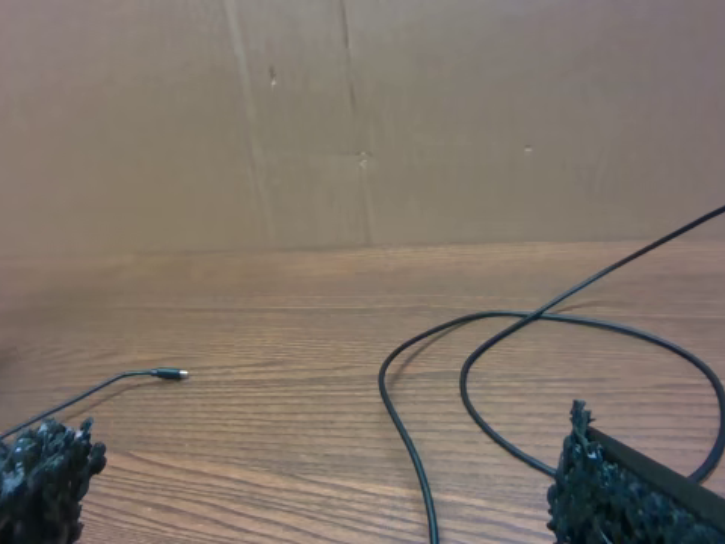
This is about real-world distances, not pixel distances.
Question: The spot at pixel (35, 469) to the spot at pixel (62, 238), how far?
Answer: It comes to 84.3 centimeters.

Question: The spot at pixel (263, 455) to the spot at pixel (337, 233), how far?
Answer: It comes to 37.0 centimeters.

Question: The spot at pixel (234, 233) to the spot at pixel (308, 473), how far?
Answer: It comes to 44.7 centimeters.

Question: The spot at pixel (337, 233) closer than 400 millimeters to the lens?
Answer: no

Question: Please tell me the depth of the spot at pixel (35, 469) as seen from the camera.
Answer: Around 7.4 centimeters.

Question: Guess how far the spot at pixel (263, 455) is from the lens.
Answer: 34.3 centimeters or so.

